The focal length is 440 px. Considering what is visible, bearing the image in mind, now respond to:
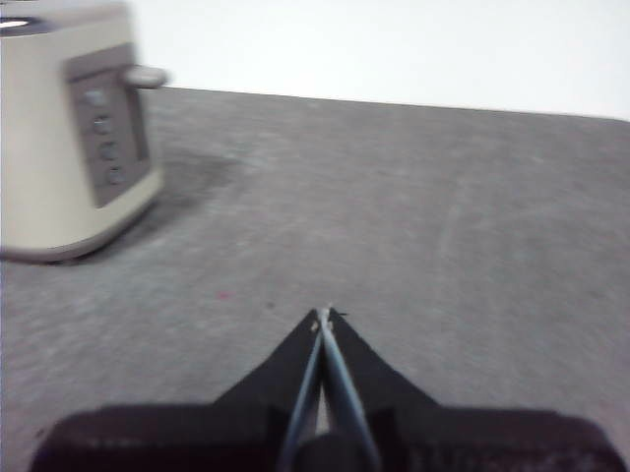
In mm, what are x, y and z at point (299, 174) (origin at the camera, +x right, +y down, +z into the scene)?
(-27, -69, 509)

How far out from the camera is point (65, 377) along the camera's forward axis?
0.266 m

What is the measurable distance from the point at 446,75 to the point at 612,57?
0.782 feet

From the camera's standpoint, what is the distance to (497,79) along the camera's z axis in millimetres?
705

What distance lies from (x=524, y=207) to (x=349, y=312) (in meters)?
0.238

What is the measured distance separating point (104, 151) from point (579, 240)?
1.322 ft

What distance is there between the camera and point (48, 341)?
0.289 metres

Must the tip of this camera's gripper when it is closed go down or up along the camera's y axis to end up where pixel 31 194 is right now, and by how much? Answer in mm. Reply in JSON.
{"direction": "up", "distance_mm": 58}

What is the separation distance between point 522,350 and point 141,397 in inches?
9.24

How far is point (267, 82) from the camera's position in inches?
30.59

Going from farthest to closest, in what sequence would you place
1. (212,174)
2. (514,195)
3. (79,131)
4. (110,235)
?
(212,174)
(514,195)
(110,235)
(79,131)

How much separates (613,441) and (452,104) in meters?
0.603

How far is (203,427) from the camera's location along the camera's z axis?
54mm

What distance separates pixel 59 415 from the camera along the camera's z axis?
0.244 meters

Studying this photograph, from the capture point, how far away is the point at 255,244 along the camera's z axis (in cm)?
38.7

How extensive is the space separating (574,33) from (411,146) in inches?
12.39

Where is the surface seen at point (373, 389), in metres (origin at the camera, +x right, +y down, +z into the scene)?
(0.010, 0.029, 0.084)

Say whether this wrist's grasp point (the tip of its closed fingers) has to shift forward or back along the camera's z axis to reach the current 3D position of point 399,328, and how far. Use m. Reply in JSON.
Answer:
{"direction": "forward", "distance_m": 0.179}

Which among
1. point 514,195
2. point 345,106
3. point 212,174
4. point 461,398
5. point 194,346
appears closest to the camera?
point 461,398

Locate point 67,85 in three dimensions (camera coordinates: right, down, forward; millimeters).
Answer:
(-171, -100, 298)

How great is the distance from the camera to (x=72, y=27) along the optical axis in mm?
294

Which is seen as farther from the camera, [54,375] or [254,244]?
[254,244]

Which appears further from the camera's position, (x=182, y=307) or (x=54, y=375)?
(x=182, y=307)

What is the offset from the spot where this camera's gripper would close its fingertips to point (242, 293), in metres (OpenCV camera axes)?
(-0.061, 0.015, 0.209)

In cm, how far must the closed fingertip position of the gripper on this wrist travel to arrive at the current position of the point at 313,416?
2.2

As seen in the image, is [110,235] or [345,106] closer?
[110,235]

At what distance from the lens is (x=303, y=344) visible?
0.338 ft
